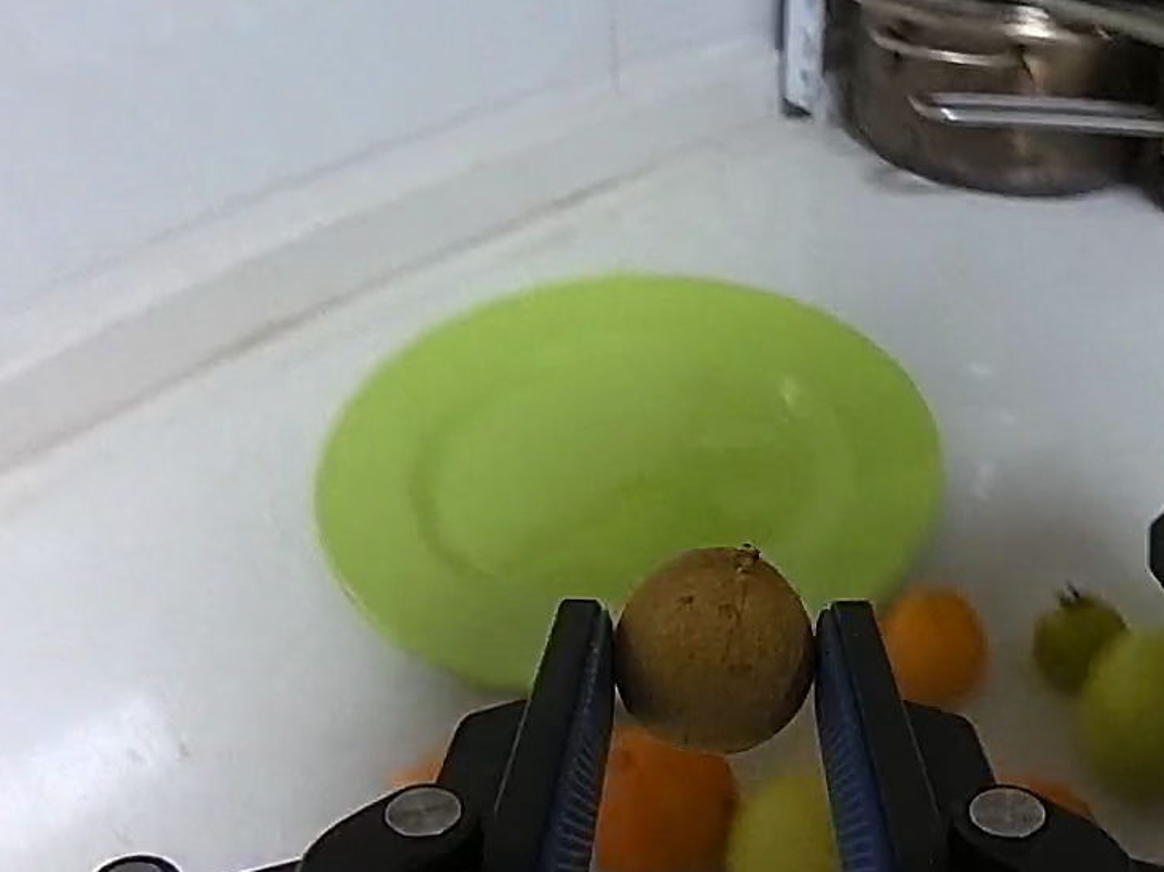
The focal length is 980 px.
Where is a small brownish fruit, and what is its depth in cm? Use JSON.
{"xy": [710, 632], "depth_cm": 11.3}
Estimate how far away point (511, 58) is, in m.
0.489
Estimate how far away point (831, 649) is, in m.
0.112
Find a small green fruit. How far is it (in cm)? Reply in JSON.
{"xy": [1083, 624], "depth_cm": 26.8}
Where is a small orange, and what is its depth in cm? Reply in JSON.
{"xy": [931, 632], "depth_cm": 26.5}
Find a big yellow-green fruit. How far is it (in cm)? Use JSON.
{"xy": [1163, 703], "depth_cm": 22.2}
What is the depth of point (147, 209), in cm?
37.8
